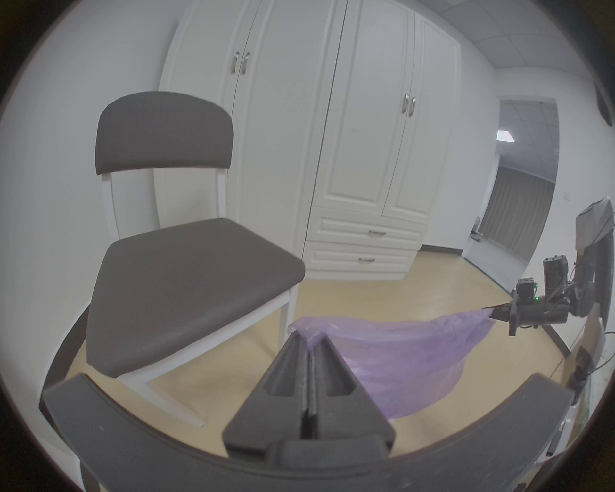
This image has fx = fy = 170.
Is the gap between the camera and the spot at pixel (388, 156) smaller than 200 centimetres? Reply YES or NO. YES.
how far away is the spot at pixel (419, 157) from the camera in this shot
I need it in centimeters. About 72.6 centimetres.
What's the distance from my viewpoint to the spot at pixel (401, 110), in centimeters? About 59.8 centimetres.
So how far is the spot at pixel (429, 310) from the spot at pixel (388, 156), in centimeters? About 94.1 centimetres.
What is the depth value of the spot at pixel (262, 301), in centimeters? About 24.5 centimetres.
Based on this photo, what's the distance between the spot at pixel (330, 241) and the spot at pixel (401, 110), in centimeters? About 77.9 centimetres.
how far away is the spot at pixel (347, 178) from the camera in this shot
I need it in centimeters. About 74.4 centimetres.
